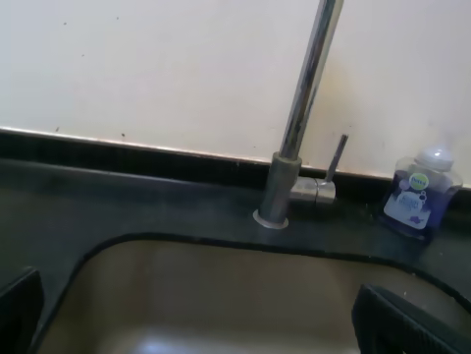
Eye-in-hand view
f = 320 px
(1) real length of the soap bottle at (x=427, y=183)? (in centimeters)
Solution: About 12.9 centimeters
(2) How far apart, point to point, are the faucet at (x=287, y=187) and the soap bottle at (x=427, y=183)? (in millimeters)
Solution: About 195 millimeters
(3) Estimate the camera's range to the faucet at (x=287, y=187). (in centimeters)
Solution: About 41.1 centimeters
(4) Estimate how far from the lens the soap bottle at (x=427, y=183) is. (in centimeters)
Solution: About 42.9 centimeters
